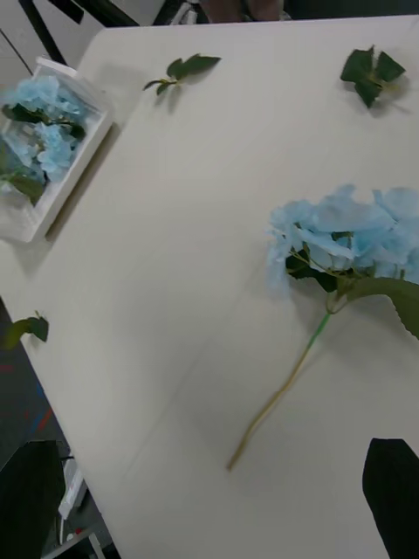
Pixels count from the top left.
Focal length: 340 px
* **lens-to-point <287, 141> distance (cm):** 44
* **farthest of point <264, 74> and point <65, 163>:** point <65, 163>
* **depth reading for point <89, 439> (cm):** 51
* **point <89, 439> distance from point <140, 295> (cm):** 23
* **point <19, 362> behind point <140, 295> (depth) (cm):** 169
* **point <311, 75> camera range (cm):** 45
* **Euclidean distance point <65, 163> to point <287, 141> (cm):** 53
